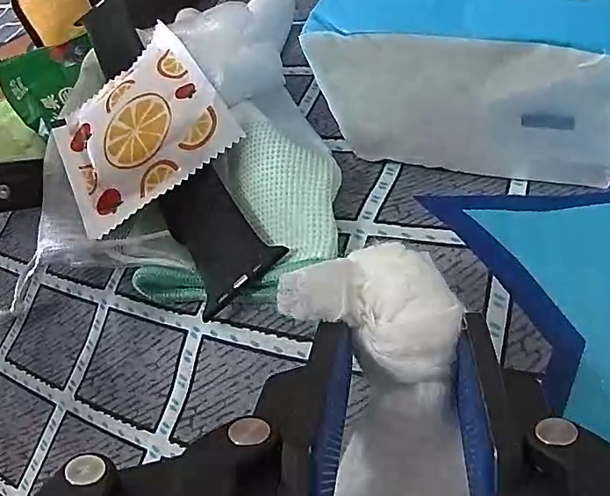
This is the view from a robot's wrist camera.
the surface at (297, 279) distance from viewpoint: 12 cm
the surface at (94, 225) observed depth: 17 cm
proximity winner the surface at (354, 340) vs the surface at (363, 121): The surface at (354, 340)
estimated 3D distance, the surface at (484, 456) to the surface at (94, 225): 14 cm
